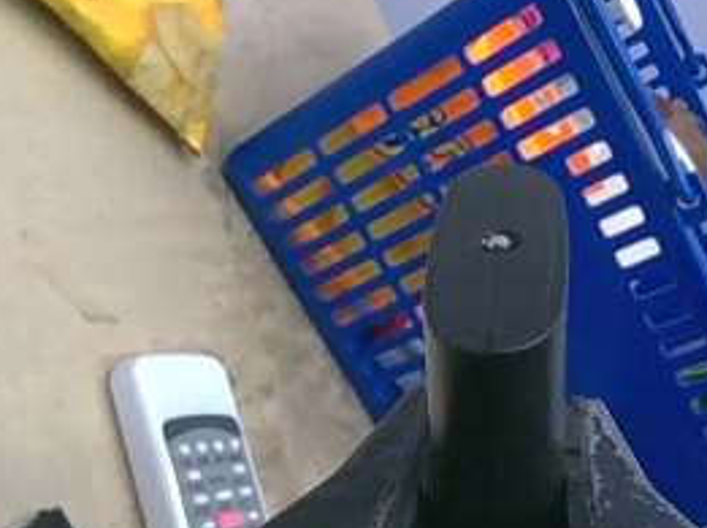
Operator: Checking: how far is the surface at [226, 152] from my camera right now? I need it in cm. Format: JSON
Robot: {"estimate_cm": 54.7}
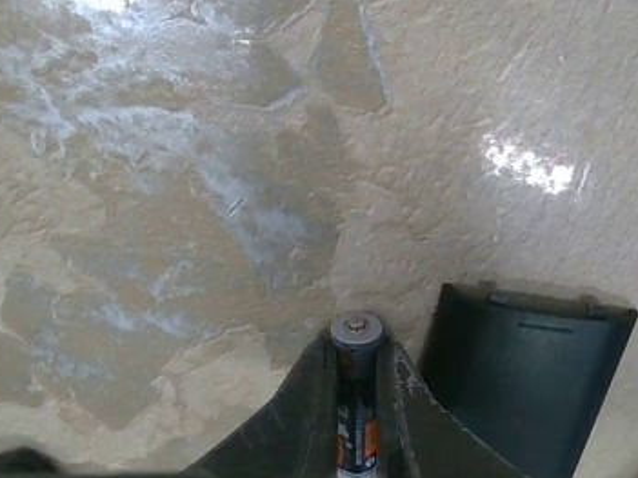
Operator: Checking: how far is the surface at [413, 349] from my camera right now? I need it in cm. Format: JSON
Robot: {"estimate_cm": 14.8}
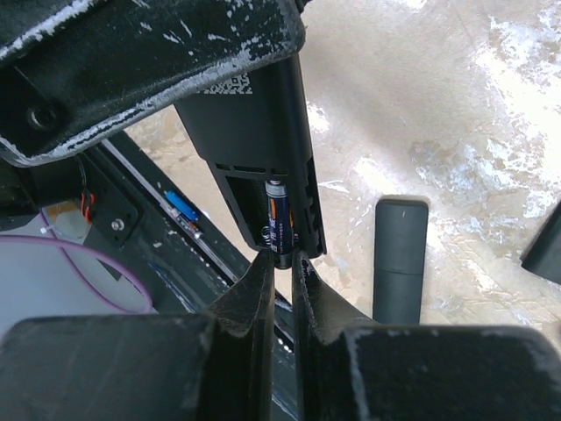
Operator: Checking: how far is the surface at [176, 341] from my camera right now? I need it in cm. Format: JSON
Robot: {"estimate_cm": 3.3}
